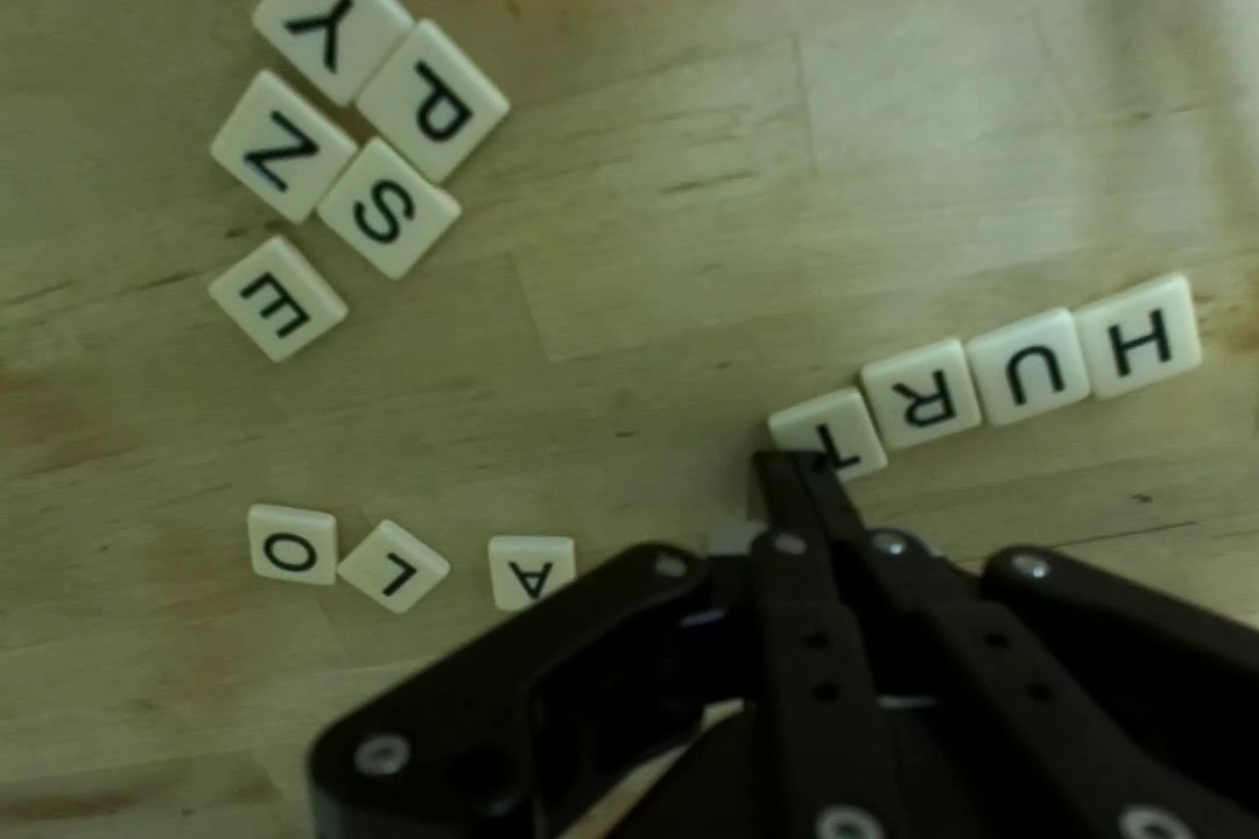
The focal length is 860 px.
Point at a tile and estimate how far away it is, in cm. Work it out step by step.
Location: (434, 106)
Opposite edges: (391, 144), (470, 61)
Apparent size = √((470 − 391)² + (144 − 61)²) = 115 px
Actual size ≈ 1.9 cm
Depth = focal length × actual size ÷ apparent size = 860 × 1.9 ÷ 115 = 14.2 cm
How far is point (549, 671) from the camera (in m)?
0.097
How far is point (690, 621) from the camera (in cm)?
11.9
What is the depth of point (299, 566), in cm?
19.2
